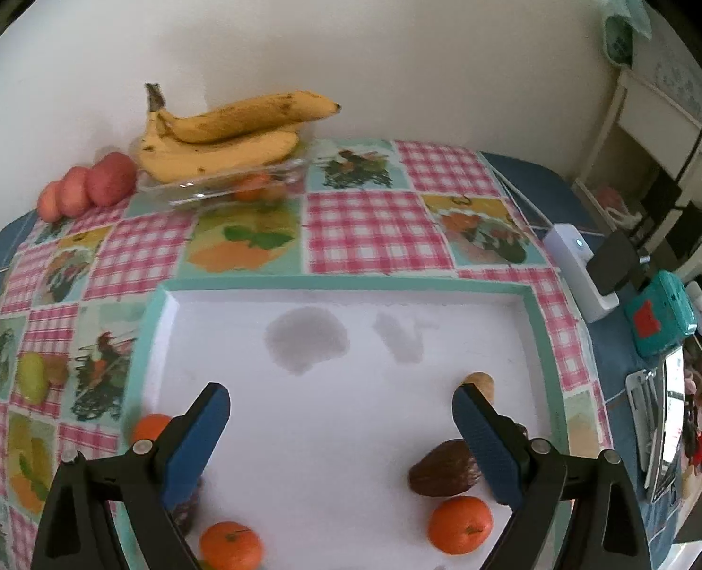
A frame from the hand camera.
Q: Which is at less depth: the point at (x=436, y=509) or the point at (x=369, y=409)?
A: The point at (x=436, y=509)
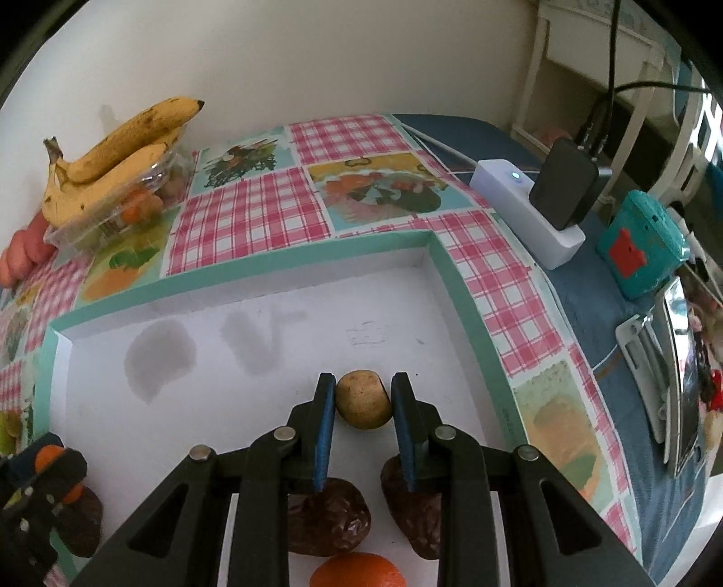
Q: Which is at less depth: the point at (x=511, y=221) or the point at (x=202, y=409)?
A: The point at (x=202, y=409)
